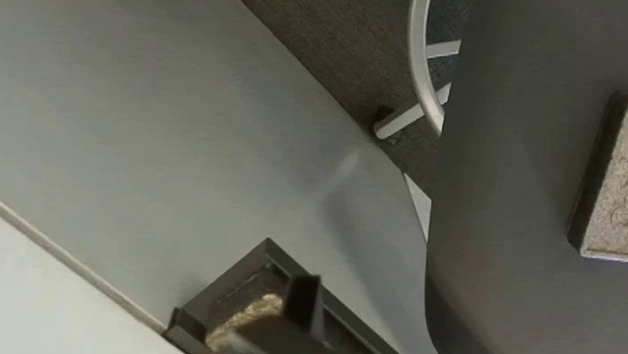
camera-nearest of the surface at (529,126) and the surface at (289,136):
The surface at (529,126).
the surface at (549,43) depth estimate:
47.4cm.
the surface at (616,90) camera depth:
48.6cm.
